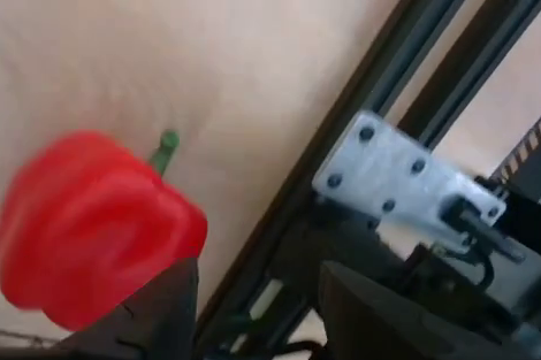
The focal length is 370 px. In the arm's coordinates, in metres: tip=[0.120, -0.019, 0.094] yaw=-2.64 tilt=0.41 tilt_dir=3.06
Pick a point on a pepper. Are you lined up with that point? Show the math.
Pepper: at (93, 230)
Going straight down, the gripper lands at: (178, 135)
Error right in the image ≈ -0.048 m
Error up in the image ≈ -0.004 m
Image right, in the arm's axes = (cos(yaw), sin(yaw)) = (cos(-2.64), sin(-2.64)) = (-0.877, -0.481)
Image up, in the arm's axes = (-sin(yaw), cos(yaw)) = (0.481, -0.877)
Move = error right × image right + error up × image up = -0.048 × (-0.877, -0.481) + (-0.004) × (0.481, -0.877) = (0.040, 0.027) m
Goal = tip + move = (0.120, -0.019) + (0.040, 0.027) = (0.160, 0.008) m
Length of the move = √(0.040² + 0.027²) = 0.048 m
Lined up (within 0.02 m)? 0.048 ≥ 0.02, so no
